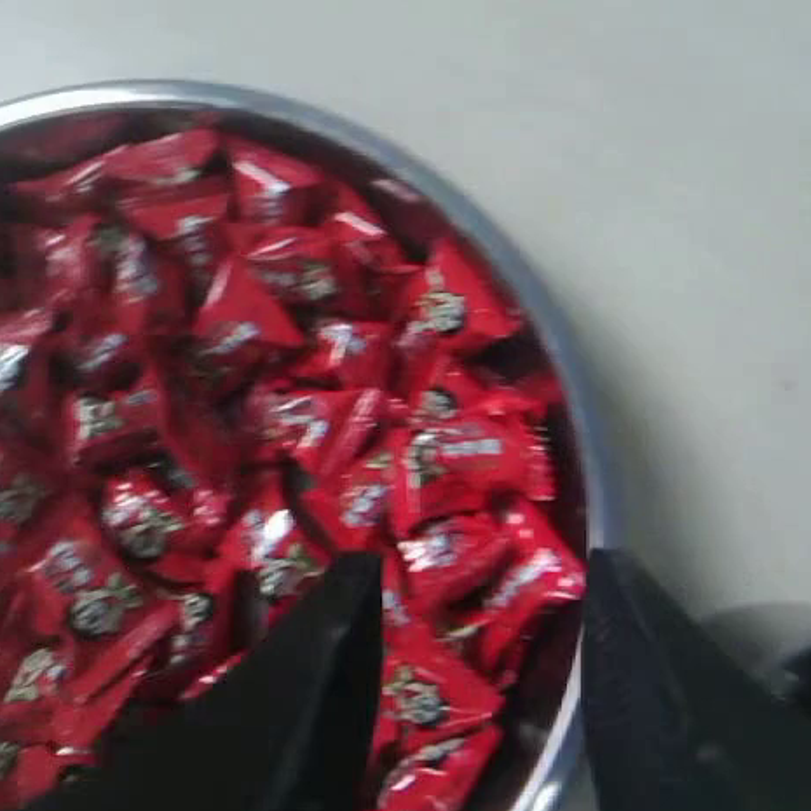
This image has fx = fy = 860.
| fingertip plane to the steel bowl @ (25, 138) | 0.142 m |
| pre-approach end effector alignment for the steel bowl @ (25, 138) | 0.123 m left; 0.052 m up |
